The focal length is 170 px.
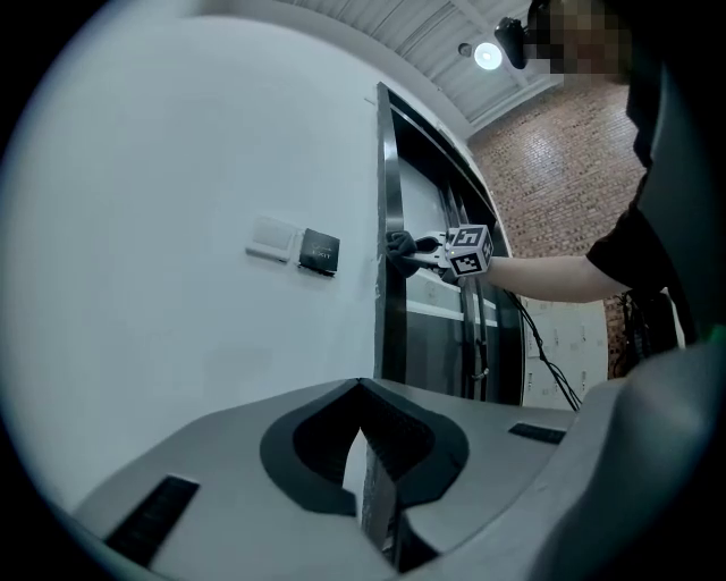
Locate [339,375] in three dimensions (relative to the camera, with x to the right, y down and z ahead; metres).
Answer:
(-0.045, 0.179, 0.321)

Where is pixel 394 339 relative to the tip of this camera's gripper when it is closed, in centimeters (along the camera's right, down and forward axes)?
(6.4, 6.7, 26.2)

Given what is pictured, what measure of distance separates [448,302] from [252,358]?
0.976 metres

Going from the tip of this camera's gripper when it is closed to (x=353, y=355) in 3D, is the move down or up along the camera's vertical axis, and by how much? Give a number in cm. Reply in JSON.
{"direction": "down", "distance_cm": 9.4}

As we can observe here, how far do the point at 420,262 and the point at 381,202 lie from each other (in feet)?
0.782

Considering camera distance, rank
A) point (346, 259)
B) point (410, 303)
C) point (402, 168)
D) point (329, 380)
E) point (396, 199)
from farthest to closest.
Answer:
point (402, 168)
point (410, 303)
point (396, 199)
point (346, 259)
point (329, 380)

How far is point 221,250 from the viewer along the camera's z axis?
0.825 ft

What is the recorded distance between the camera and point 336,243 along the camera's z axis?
37.8cm

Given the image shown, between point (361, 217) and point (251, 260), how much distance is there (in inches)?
11.73

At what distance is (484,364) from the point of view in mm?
910

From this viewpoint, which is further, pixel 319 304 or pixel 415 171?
pixel 415 171

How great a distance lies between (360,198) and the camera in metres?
0.465

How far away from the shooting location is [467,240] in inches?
11.39

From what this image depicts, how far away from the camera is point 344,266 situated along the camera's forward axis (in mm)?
386

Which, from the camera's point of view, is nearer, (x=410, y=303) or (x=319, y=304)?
(x=319, y=304)

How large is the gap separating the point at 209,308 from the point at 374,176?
59.3 cm

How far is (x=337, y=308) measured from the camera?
354 millimetres

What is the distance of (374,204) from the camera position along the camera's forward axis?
0.492 meters

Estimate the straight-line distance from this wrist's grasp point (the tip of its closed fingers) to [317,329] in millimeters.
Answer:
233

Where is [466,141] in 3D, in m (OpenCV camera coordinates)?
(2.256, -3.140, 2.691)

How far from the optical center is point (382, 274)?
410mm

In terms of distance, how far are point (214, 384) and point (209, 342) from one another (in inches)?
2.70

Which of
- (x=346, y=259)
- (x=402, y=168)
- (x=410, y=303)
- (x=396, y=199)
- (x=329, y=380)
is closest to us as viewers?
(x=329, y=380)

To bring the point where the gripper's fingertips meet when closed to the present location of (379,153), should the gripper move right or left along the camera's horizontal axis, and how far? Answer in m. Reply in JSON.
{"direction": "right", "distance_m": 0.060}

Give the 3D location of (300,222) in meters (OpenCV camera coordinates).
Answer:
(-0.135, -0.138, 0.348)

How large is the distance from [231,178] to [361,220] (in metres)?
0.327
